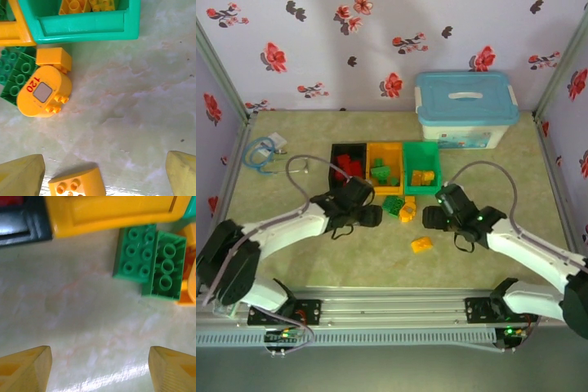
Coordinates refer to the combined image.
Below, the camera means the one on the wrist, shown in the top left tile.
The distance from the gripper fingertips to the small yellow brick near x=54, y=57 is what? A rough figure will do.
The gap from the gripper tips to the small yellow brick near x=54, y=57 is around 0.13 m.
